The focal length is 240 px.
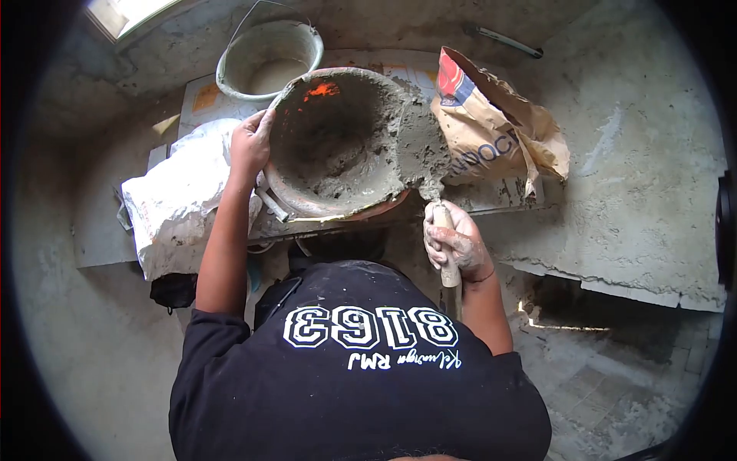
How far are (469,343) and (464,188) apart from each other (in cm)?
46.6

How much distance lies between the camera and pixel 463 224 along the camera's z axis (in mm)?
320

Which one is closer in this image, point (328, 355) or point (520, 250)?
point (328, 355)

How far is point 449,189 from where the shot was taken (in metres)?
0.601

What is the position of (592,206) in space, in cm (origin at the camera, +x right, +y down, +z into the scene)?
(64.0, -6.7, 46.1)

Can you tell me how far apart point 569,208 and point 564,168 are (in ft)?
0.744

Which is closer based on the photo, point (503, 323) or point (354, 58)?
point (503, 323)

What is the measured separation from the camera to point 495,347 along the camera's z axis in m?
0.335

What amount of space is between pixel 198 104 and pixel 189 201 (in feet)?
1.343

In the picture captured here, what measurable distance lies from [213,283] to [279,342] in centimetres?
17.4

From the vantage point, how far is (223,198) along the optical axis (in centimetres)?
32.0

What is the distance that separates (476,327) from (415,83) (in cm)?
63.3

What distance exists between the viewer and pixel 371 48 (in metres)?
0.550

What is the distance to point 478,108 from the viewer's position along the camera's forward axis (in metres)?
0.366

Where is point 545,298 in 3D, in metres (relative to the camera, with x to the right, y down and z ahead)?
(1.570, 0.618, 1.655)

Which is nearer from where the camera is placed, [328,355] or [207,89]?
[328,355]

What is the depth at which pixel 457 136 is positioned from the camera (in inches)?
17.77

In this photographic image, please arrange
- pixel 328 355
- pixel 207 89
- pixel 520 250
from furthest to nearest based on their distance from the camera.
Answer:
pixel 520 250
pixel 207 89
pixel 328 355

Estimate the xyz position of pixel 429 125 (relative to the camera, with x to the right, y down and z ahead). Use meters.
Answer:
(0.083, -0.152, 0.313)

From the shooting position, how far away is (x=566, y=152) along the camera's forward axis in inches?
16.51

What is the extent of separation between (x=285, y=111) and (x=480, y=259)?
1.343 ft

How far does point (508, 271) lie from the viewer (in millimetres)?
1628

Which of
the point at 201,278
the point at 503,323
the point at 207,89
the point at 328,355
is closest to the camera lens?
the point at 328,355
